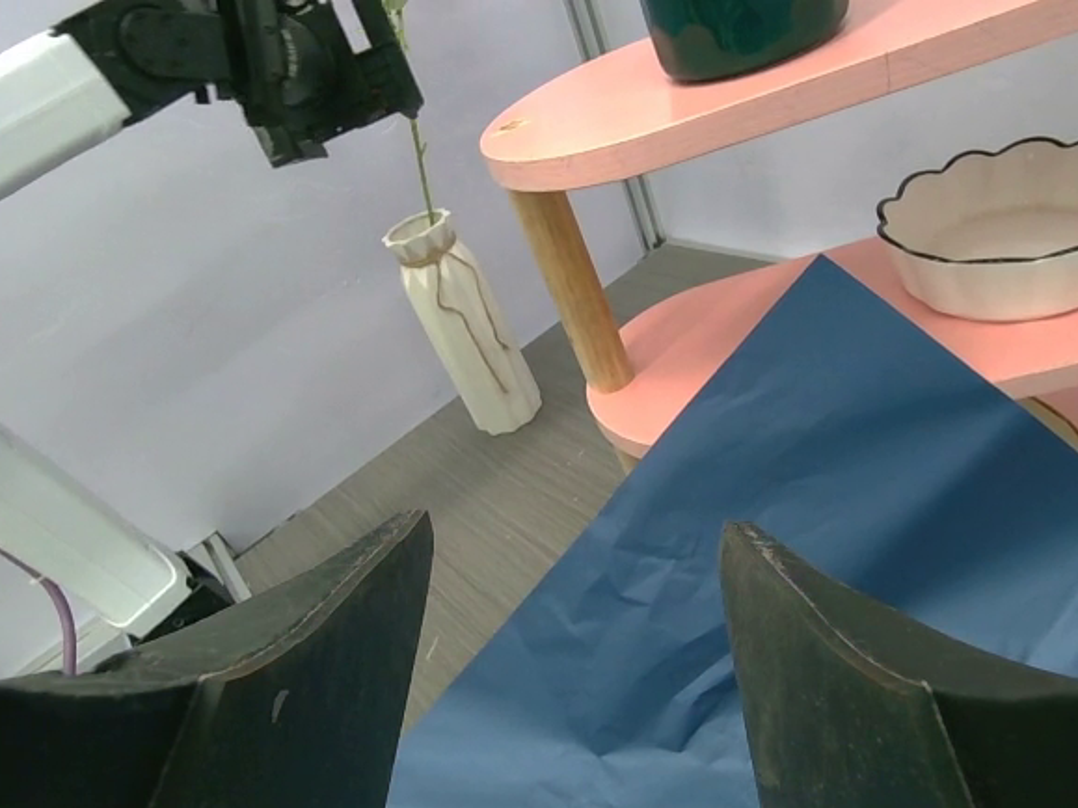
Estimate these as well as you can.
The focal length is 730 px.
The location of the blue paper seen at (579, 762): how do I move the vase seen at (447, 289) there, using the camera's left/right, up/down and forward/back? right: 12.9 cm, down: 36.1 cm, back: 22.4 cm
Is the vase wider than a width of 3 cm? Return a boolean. true
